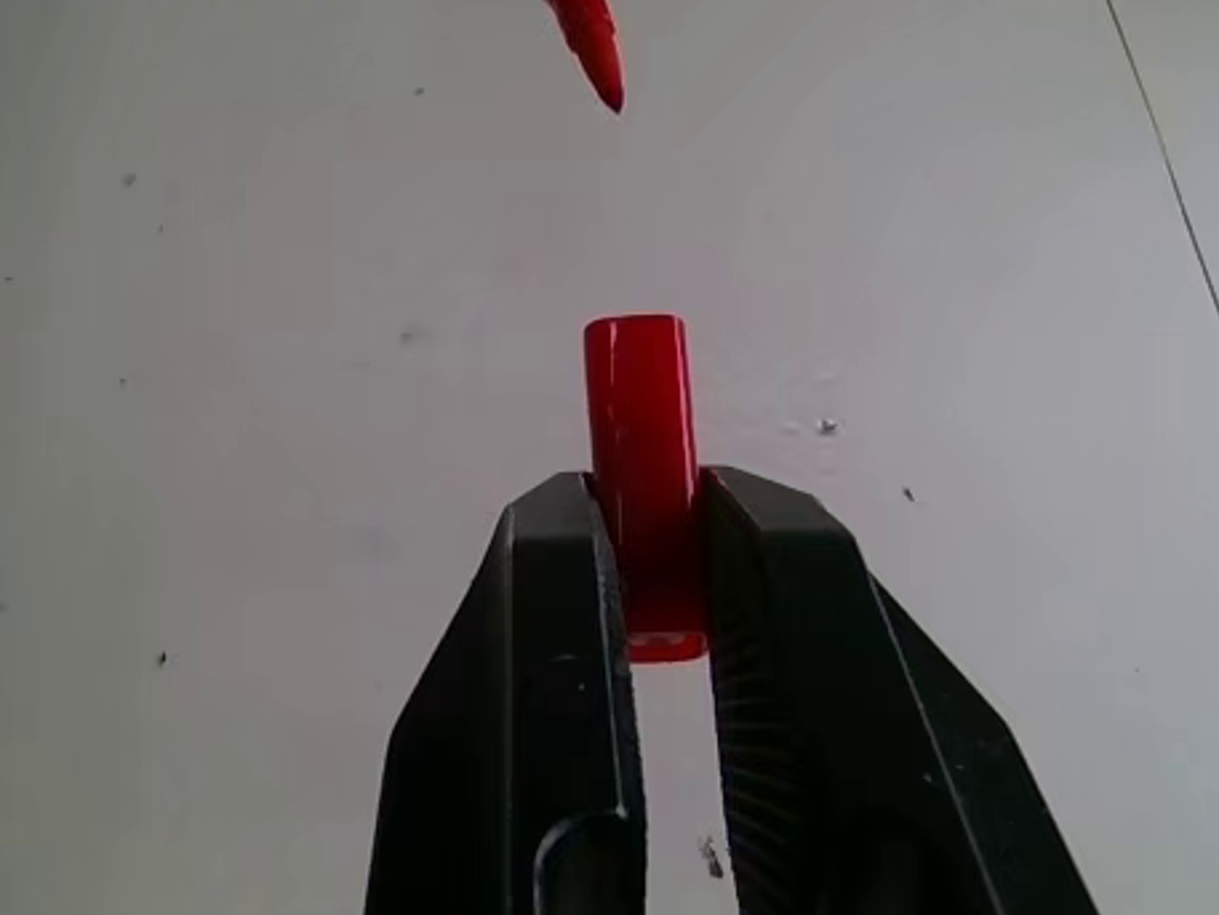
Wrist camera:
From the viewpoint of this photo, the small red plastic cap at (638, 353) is 10 cm away.
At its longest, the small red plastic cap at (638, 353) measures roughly 3 cm.
